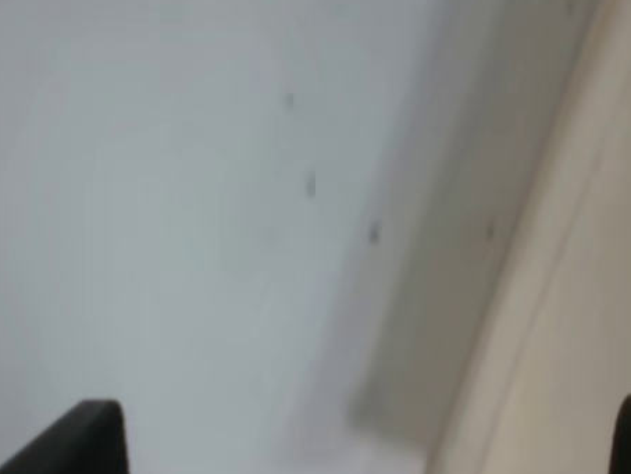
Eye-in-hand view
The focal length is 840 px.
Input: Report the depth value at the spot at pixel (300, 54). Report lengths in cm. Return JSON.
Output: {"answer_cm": 23.2}
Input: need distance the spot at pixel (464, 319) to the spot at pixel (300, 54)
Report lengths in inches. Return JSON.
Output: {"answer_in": 3.6}
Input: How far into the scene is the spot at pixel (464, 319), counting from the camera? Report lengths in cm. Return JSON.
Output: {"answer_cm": 25.4}
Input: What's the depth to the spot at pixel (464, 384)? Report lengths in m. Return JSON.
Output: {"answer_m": 0.257}
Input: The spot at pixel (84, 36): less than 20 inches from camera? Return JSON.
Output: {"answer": true}
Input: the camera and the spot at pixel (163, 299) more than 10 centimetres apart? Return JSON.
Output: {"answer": true}
